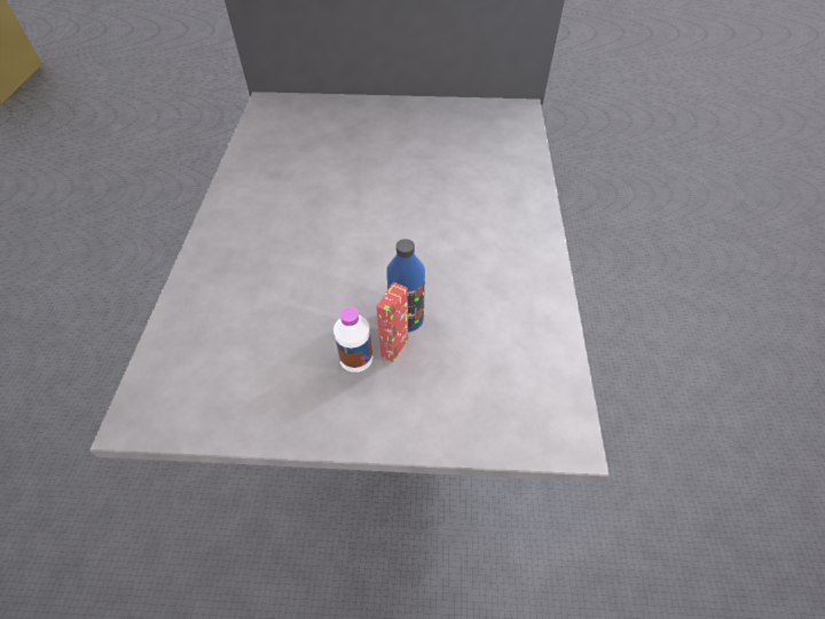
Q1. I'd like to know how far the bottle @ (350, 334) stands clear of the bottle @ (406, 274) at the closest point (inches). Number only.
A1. 2.5

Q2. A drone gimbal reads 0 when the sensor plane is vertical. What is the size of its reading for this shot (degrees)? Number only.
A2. 52

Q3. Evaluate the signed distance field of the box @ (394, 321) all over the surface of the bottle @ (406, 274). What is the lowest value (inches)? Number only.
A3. 0.4

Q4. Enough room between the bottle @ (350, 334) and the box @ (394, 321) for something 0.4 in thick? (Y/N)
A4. Y

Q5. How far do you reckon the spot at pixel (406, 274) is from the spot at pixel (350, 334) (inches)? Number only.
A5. 5.3

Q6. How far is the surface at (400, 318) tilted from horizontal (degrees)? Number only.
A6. 90

